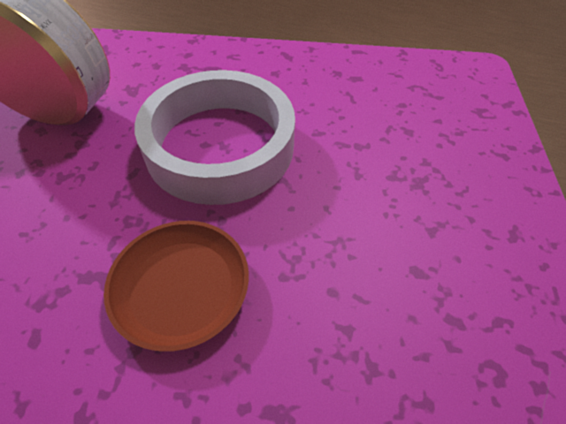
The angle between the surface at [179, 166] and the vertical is 90°.
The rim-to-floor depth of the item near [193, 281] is 0.8 centimeters.
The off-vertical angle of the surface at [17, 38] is 0°.
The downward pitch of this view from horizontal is 54°.
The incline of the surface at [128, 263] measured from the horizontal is 46°.
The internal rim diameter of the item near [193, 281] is 6.4 centimeters.
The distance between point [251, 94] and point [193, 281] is 13.3 centimeters.
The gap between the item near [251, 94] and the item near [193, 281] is 1.9 centimeters.
